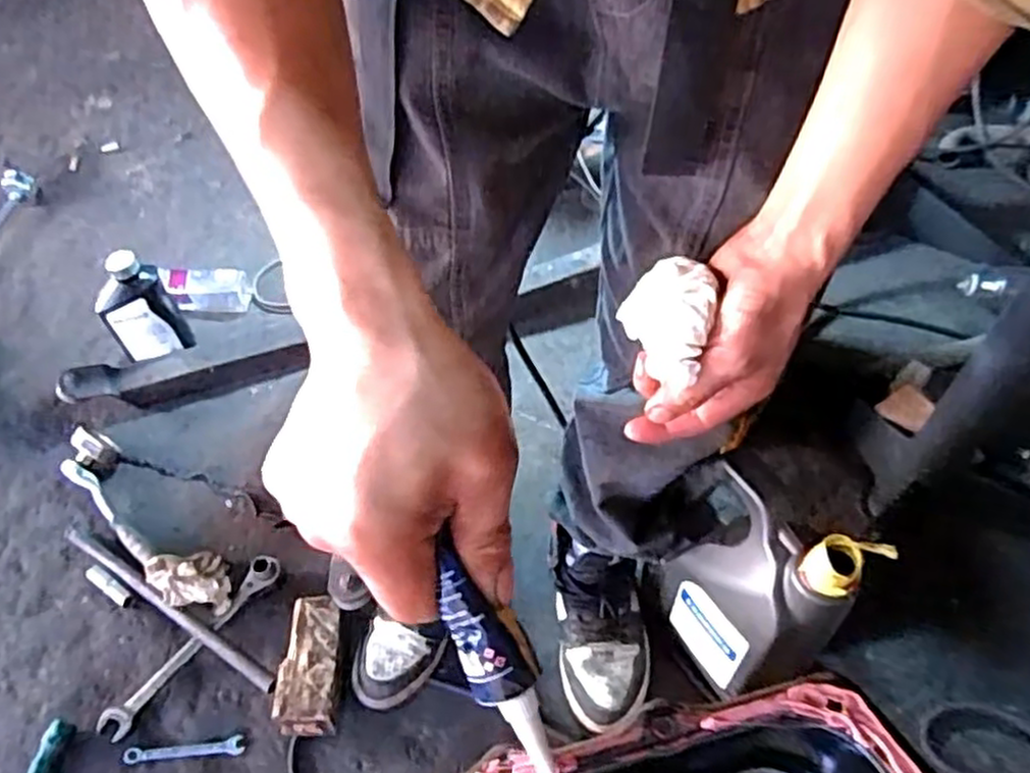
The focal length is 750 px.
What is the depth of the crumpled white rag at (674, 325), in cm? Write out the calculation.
Opposite edges: (672, 256), (672, 395)
Real size: about 8.4 cm
Size in pixels = 395 - 256 = 139 px
Distance = focal length * real size / size in pixels = 750 * 8.4 / 139 = 45.3 cm
